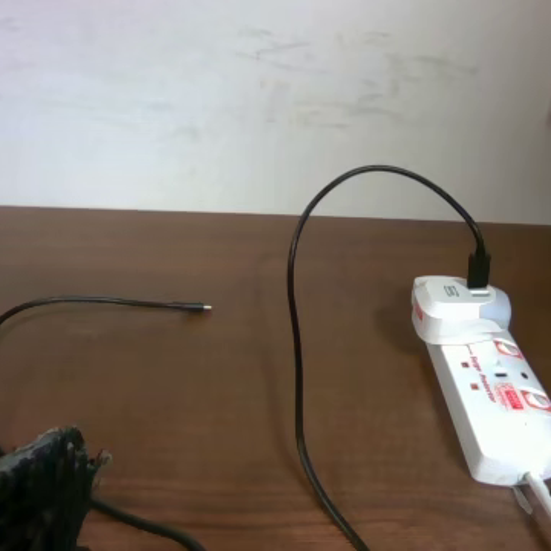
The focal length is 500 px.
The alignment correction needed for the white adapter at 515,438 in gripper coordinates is 11.2 centimetres right and 14.5 centimetres down.
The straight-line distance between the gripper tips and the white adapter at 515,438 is 24.5 centimetres.
